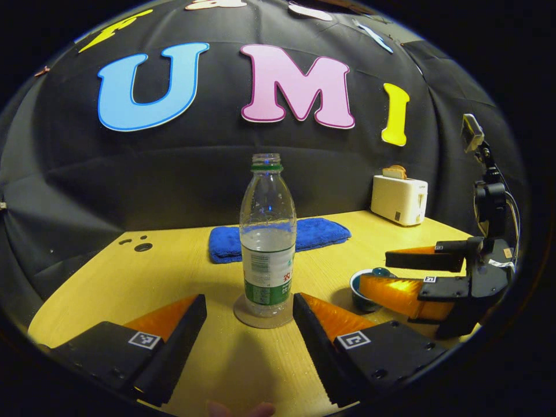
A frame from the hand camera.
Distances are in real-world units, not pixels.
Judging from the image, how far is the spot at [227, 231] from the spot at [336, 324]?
0.41 metres
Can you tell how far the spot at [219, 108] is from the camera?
0.39 metres, roughly.
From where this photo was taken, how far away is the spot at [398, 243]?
That's 0.44 metres.
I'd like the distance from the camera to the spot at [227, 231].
I'd estimate 0.47 metres.
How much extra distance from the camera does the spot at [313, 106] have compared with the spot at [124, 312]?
It's 0.28 metres farther away.
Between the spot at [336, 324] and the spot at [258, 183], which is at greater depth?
the spot at [258, 183]
